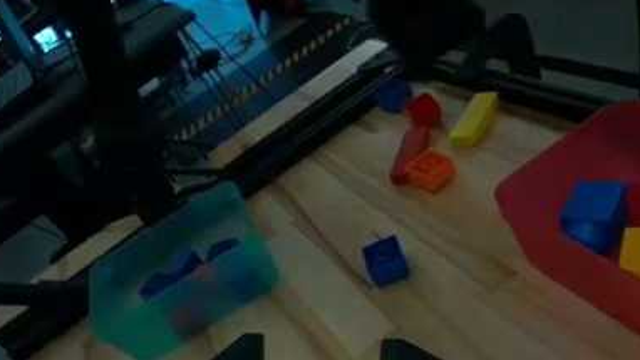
1. Sliding a ruler held flat across the picture from its top edge downward, which of the blue cube at 384,260 or the orange cube at 429,169 does the ruler reach first?
Options: the orange cube | the blue cube
the orange cube
2. If the goal is to get the orange cube at 429,169 farther from the photo's vertical midline, should I tap its left or right side?
Options: right | left
left
3. Within the frame, could more equal-width items be lined up side by side to the left of the orange cube at 429,169 than to its right?
Options: no | yes
yes
